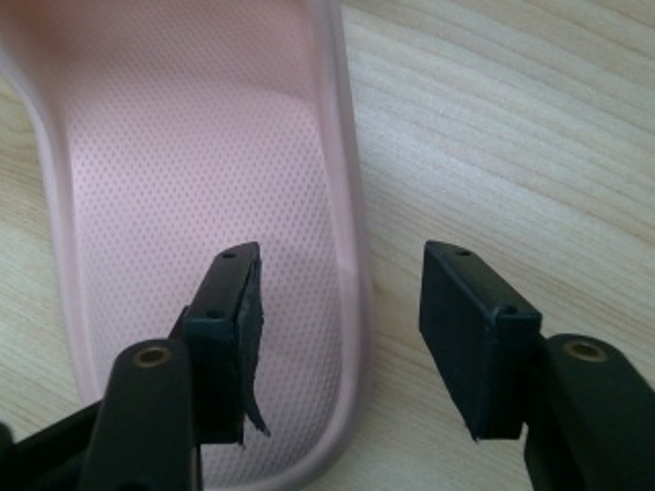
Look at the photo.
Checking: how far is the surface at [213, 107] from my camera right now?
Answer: 0.126m
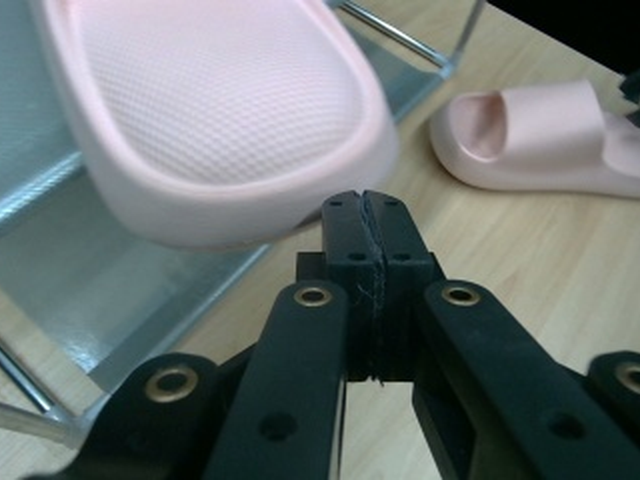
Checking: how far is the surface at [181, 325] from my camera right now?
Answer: 0.307m
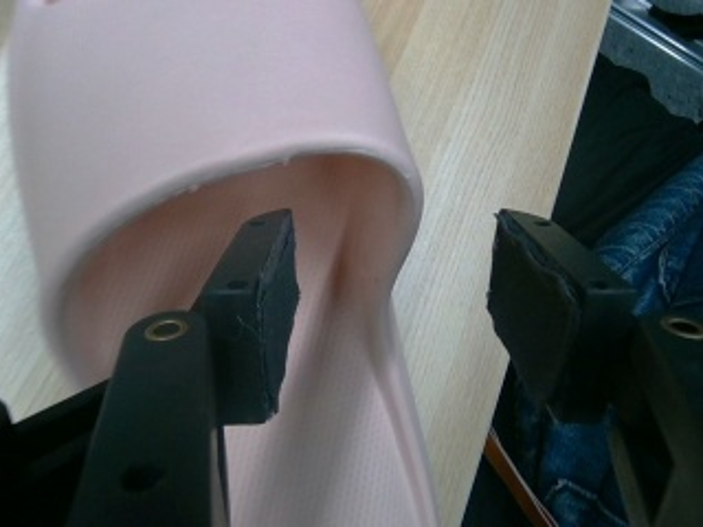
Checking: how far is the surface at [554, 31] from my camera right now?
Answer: 0.210m
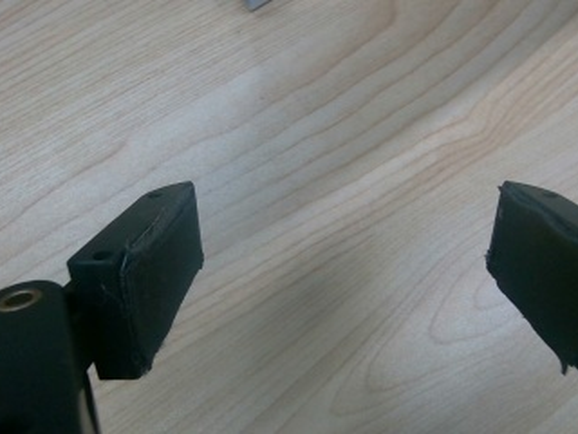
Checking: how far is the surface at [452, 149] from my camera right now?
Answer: 0.157m
